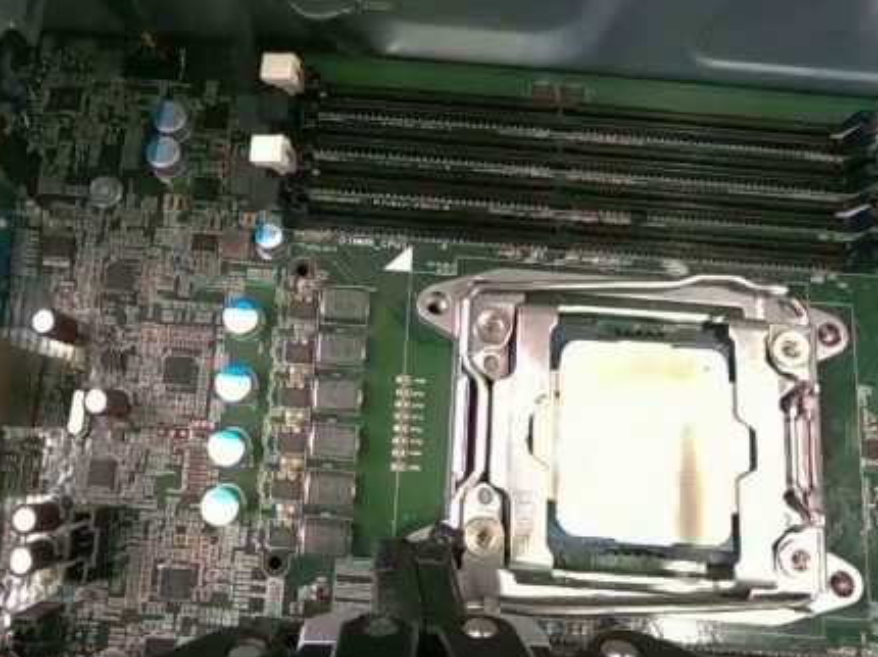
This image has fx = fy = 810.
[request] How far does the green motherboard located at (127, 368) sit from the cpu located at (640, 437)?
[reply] 11.8 cm
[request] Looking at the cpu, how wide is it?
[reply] 4.5 cm
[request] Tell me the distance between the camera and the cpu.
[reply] 17.9 cm
